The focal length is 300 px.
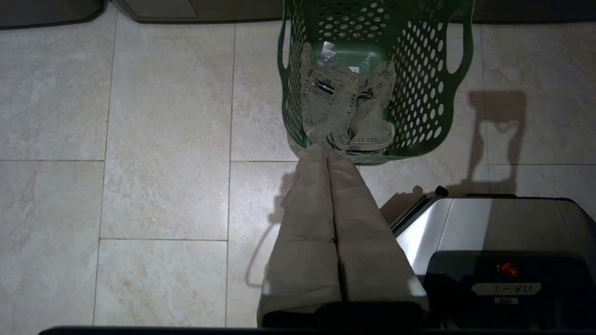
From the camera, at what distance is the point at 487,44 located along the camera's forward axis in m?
0.846

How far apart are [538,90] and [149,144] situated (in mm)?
1098

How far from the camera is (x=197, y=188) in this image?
81.2 centimetres

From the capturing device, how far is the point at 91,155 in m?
0.833

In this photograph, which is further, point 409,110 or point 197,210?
point 197,210

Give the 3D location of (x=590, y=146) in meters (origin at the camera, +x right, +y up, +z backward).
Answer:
(0.816, 0.069, -0.824)

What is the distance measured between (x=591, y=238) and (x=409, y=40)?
51.3cm

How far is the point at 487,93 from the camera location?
835 mm

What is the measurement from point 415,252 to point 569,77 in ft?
2.468

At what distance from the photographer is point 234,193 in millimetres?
804

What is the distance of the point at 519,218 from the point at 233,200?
62.9cm

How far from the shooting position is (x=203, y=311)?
0.776 m

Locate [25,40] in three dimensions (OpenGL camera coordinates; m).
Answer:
(-0.775, 0.374, -0.857)

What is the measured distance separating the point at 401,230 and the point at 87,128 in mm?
861

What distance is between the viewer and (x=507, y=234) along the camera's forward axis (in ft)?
1.746

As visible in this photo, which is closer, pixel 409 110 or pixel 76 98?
pixel 409 110

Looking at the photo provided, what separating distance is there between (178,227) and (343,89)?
0.565 m

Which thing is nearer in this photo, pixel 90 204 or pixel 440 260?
pixel 440 260

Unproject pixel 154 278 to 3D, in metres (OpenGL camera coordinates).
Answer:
(-0.375, -0.284, -0.792)

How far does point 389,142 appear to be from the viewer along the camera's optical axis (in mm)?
681

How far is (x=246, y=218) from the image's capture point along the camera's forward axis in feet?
2.611
